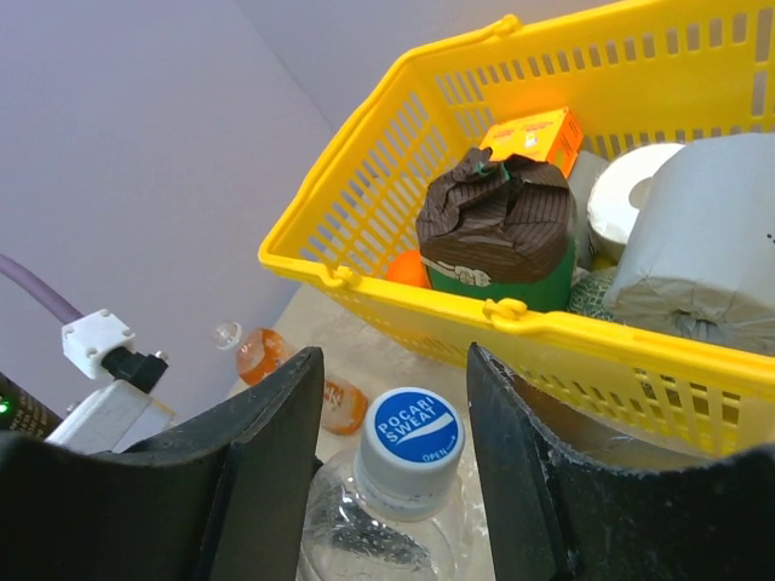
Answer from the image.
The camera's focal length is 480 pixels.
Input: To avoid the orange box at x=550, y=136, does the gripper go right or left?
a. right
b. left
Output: b. left
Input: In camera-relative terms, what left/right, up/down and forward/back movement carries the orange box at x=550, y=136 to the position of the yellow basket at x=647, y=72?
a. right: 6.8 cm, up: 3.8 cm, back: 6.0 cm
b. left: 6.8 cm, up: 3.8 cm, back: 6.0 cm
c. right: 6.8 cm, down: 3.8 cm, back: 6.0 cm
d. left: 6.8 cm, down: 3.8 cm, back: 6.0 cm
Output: a. right: 6.8 cm, up: 3.8 cm, back: 6.0 cm
